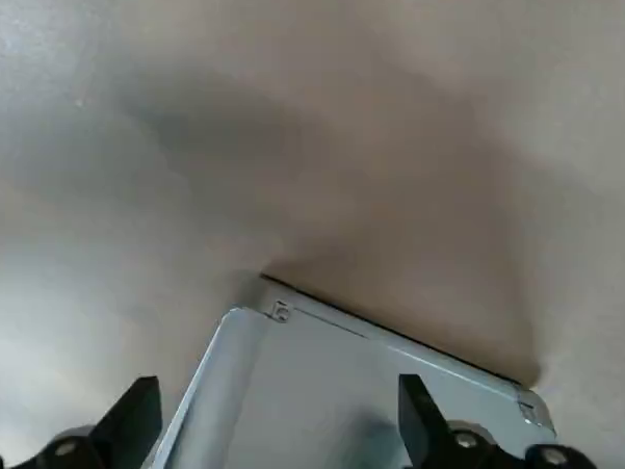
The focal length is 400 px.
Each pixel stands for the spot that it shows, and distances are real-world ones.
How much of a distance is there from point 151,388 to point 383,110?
114 mm

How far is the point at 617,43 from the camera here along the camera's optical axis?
10.3 cm

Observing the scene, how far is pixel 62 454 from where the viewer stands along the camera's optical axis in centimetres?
9.1

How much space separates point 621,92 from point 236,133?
11.3 cm

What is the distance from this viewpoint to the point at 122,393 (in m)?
0.277

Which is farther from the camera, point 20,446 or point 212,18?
point 20,446

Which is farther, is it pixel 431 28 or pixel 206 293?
pixel 206 293

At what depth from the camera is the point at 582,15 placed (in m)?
0.101

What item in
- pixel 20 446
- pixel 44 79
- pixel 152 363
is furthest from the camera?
pixel 20 446

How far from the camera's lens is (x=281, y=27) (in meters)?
0.114

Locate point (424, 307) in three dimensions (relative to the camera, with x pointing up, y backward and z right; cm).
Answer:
(-3.2, -17.5, 4.9)

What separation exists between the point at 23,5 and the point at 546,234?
18.5 cm

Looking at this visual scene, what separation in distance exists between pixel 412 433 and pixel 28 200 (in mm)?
180

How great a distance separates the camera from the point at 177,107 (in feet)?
0.441

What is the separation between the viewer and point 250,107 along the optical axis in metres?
0.130

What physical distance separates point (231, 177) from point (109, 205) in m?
0.059

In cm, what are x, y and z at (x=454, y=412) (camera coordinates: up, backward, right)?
(-7.2, -16.1, 5.7)

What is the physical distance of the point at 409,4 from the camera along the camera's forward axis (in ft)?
0.345

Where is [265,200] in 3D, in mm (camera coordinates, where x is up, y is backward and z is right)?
(13, -153, -18)

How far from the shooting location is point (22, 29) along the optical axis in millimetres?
126

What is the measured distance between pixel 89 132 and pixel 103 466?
0.113 m

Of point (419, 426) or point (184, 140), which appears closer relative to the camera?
point (419, 426)

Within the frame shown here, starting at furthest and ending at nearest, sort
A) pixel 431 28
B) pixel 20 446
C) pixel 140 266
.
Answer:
pixel 20 446 → pixel 140 266 → pixel 431 28
